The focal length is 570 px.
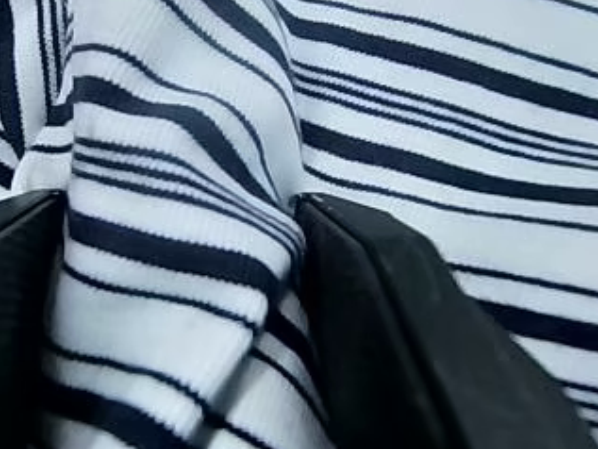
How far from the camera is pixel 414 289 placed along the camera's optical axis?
0.068 metres

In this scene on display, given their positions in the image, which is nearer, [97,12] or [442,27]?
[97,12]

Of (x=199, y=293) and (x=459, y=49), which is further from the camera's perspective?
(x=459, y=49)

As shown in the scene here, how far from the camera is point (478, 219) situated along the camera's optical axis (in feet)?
0.350

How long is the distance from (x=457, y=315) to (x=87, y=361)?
4.6 centimetres

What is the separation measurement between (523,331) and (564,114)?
46mm

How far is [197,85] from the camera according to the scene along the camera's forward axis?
93 mm

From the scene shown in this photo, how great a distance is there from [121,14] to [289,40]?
4.0 cm

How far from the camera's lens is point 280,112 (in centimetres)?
10.2

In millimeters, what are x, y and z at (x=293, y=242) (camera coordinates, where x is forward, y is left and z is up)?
(86, 1, -3)

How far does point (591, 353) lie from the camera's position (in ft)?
0.319

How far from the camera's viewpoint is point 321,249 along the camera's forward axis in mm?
81

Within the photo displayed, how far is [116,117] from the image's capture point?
0.084 m

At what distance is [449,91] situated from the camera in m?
0.116

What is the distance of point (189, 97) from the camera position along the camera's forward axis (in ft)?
0.299

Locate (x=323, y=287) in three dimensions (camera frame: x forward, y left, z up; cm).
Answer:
(8.0, -0.3, -0.9)

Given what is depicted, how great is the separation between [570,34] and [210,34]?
7.5 centimetres

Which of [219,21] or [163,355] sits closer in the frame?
[163,355]

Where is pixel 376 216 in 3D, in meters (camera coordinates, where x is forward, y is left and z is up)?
(0.082, -0.010, 0.001)

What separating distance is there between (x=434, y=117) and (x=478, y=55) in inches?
0.67
